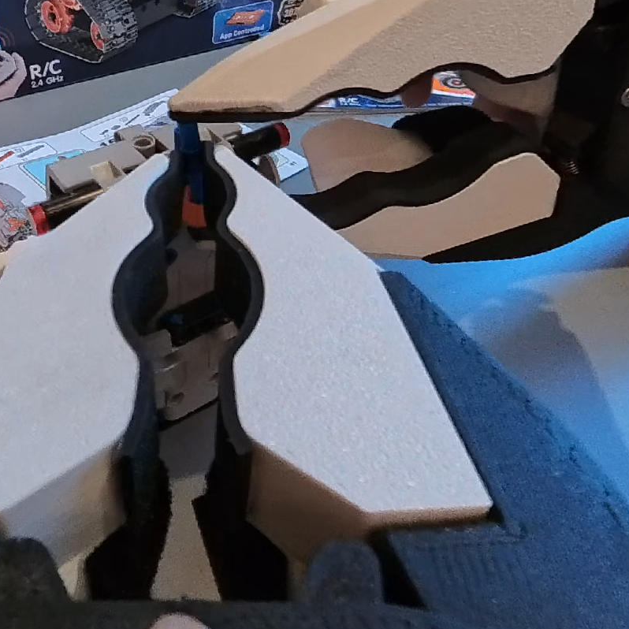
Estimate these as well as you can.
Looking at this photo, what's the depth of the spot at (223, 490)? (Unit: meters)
approx. 0.225 meters
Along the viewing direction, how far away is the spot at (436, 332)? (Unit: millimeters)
approx. 91 millimeters
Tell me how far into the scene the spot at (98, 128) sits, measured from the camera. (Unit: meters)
approx. 0.368 meters
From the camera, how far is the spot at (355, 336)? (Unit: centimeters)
approx. 8.9 centimeters
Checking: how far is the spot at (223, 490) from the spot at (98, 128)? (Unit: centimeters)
approx. 24.8 centimeters
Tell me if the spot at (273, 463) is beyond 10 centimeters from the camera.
no
